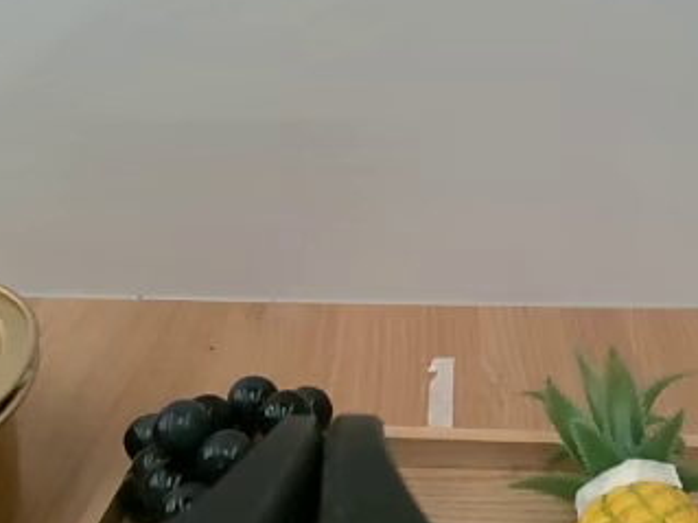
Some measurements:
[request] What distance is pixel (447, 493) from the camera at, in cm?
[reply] 34.9 centimeters
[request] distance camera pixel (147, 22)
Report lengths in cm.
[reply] 45.6 centimeters
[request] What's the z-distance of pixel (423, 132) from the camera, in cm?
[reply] 46.4 centimeters
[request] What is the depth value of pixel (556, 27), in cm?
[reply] 42.8 centimeters
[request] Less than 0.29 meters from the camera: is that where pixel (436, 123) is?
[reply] nope
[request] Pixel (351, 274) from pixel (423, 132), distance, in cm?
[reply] 9.9 centimeters
